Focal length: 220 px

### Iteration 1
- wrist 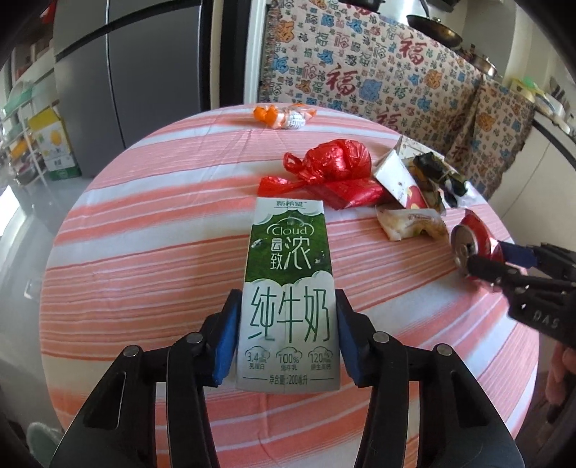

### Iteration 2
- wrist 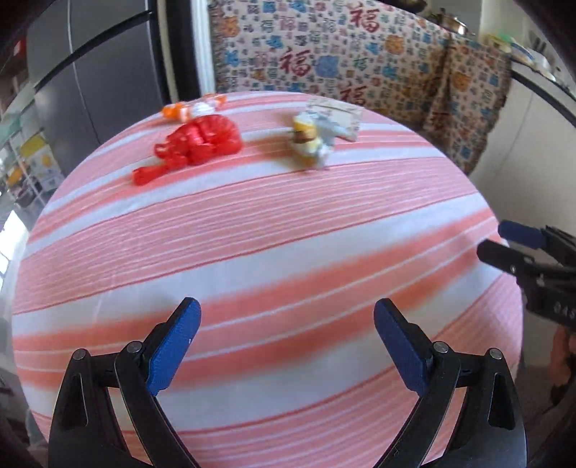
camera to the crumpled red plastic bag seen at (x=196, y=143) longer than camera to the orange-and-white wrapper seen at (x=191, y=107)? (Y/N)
N.
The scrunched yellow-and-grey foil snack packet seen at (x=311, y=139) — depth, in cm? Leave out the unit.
18.8
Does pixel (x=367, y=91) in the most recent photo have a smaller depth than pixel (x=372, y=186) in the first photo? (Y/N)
N.
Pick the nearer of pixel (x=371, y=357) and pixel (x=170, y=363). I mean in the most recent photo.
pixel (x=170, y=363)
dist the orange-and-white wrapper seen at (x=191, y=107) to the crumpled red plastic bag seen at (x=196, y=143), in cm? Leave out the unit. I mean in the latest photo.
13.8
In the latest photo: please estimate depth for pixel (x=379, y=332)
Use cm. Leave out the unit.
10.0
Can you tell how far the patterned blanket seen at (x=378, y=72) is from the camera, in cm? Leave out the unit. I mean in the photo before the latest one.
56.5
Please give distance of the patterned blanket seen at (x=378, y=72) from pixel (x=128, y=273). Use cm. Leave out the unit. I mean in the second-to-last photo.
86.4
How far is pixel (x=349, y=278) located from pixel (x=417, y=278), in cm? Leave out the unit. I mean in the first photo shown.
6.3
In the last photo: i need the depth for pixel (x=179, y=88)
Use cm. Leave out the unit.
56.5
